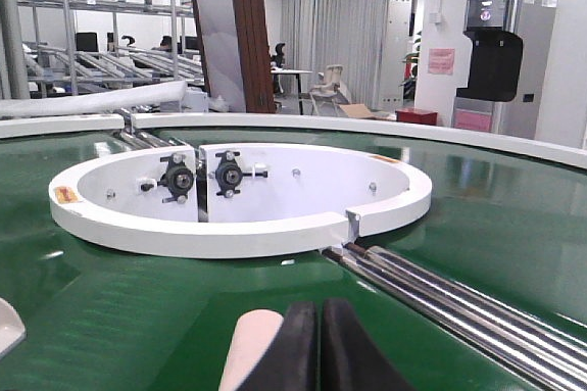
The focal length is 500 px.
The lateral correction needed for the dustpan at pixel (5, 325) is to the left.
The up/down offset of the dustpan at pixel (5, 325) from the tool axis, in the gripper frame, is 18.9 centimetres down.
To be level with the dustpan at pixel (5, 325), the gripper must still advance 28.9 centimetres.
